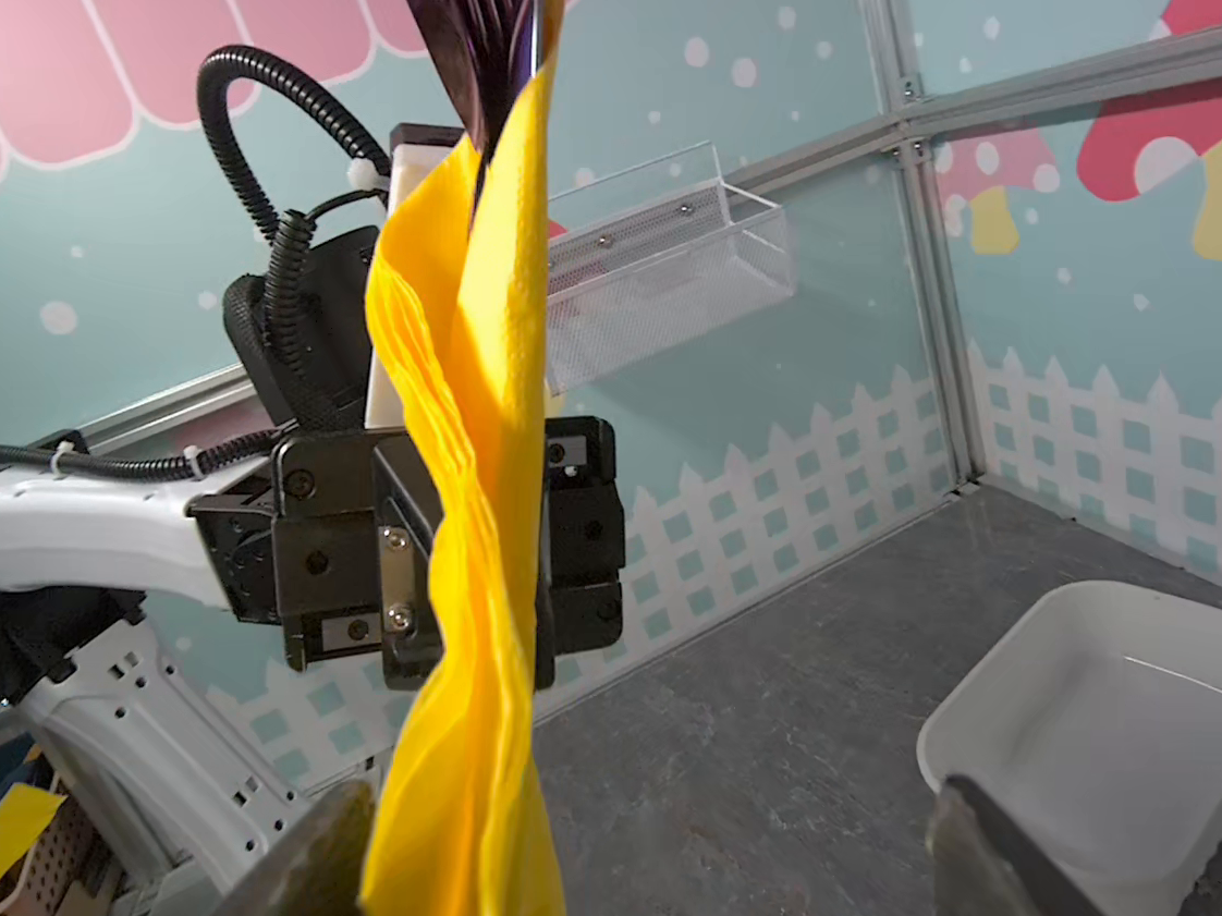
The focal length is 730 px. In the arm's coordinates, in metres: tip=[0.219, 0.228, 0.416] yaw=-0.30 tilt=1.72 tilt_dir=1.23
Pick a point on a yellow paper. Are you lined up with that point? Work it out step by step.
Yellow paper: at (457, 884)
Going straight down, the gripper lands: below the image
Offset right in the image ~ -0.020 m
Offset up in the image ~ -0.009 m (as if seen from straight overhead; perspective puts the point's pixel above the landing spot)
Image right, in the arm's axes = (cos(yaw), sin(yaw)) = (cos(-0.30), sin(-0.30)) = (0.955, -0.296)
Image up, in the arm's axes = (-sin(yaw), cos(yaw)) = (0.296, 0.955)
Move = offset right * image right + offset up * image up = -0.020 * (0.955, -0.296) + (-0.009) * (0.296, 0.955) = (-0.022, -0.003) m
Target = tip + move = (0.219, 0.228) + (-0.022, -0.003) = (0.197, 0.225) m
Length of the move = sqrt((-0.022)**2 + (-0.003)**2) = 0.022 m
Lined up (within 0.02 m)? 0.022 >= 0.02, so no
